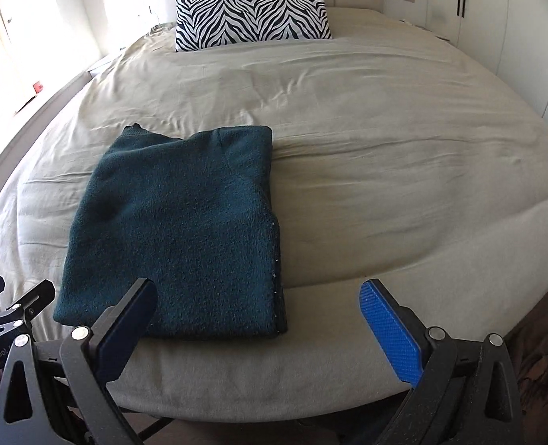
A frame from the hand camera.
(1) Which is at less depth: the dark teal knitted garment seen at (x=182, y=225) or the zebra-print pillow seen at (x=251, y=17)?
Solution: the dark teal knitted garment
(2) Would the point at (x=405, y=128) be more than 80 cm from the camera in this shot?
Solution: nope
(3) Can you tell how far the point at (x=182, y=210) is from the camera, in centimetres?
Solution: The point at (x=182, y=210) sits about 24.9 cm away.
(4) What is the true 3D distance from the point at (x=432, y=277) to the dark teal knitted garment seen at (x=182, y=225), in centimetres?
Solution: Somewhere around 28.0 cm.
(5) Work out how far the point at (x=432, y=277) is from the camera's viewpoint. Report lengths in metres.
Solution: About 0.231 m.
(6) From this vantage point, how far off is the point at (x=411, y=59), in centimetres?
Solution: Approximately 57.8 cm.
